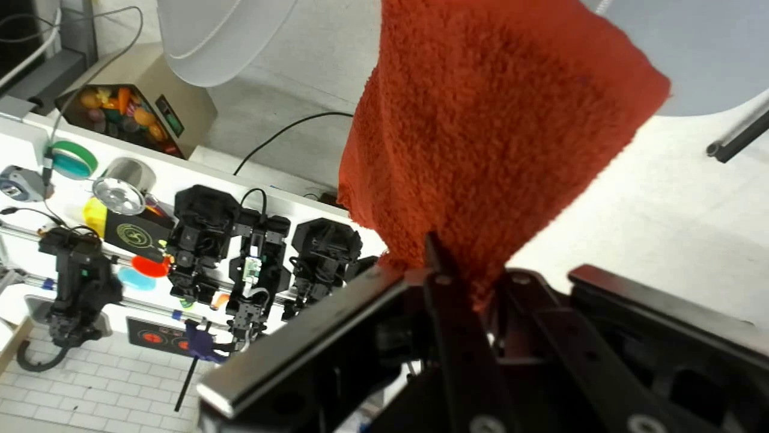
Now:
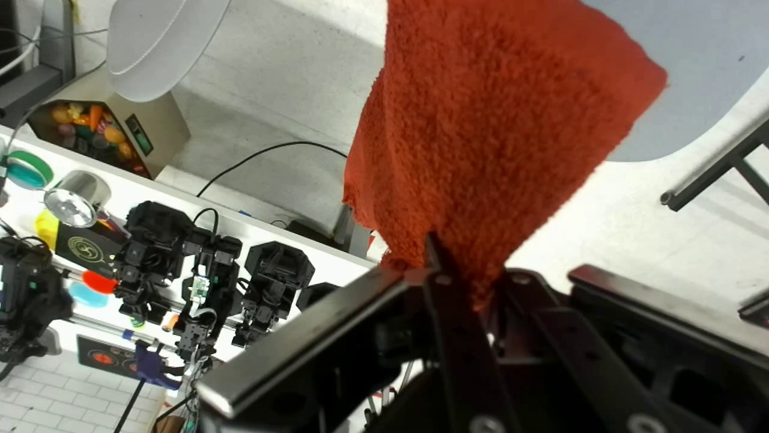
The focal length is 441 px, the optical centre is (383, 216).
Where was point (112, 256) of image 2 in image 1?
[162, 241]
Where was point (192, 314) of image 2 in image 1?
[246, 294]
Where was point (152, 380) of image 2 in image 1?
[205, 358]
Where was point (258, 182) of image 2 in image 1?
[288, 157]
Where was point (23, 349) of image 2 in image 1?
[80, 334]
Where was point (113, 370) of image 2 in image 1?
[163, 348]
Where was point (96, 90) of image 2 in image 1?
[124, 73]
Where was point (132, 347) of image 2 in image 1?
[181, 327]
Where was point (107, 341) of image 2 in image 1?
[155, 321]
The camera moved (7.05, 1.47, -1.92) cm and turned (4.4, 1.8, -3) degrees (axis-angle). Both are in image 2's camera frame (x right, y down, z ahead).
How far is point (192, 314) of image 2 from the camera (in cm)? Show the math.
Match in image 1: (246, 294)
Lens distortion: small
Without the rotation = (246, 294) rotated by (-4.4, -1.8, 3) degrees = (223, 323)
Disparity in x = 223 - 192 = 31 px
Pixels from centre = 223 - 383 = -160 px
Depth = (focal length · move right - pixels from centre · move ahead) / disparity = (441 · 7.05 - (-160) · (-1.92)) / 31 = (3109.05 - 307.2) / 31 = 2801.85 / 31 = 90.4 cm
